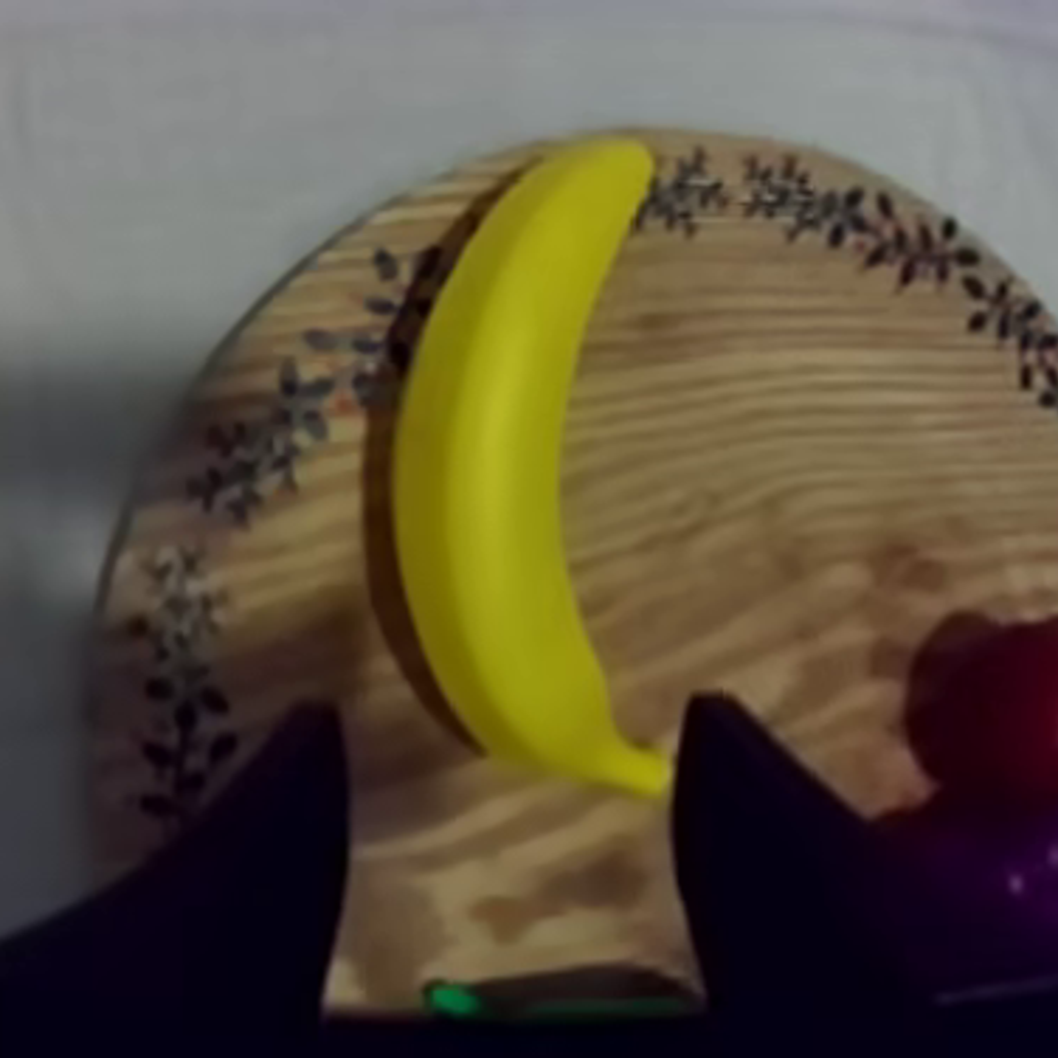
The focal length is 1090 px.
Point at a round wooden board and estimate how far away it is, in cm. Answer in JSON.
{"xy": [848, 476], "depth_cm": 29.3}
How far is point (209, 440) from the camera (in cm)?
23.6
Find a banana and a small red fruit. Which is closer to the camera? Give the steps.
Banana: at (493, 361), depth ≈ 22.2 cm
Small red fruit: at (1014, 733), depth ≈ 26.3 cm
Comparison: 22.2 < 26.3
Closer to the camera: banana
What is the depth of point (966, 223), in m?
0.319
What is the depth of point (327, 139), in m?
0.263
